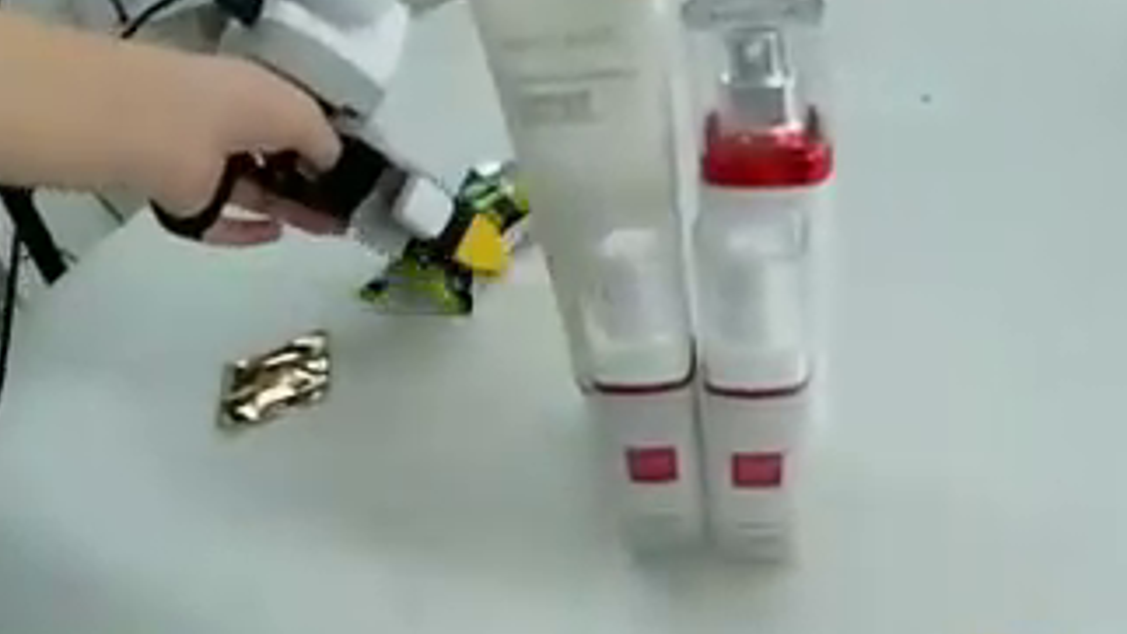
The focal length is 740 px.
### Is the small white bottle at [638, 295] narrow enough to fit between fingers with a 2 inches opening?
Yep.

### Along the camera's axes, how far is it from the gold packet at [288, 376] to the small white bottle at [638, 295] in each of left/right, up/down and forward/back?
6.3 inches to the right / 1.2 inches up / 7.4 inches back.

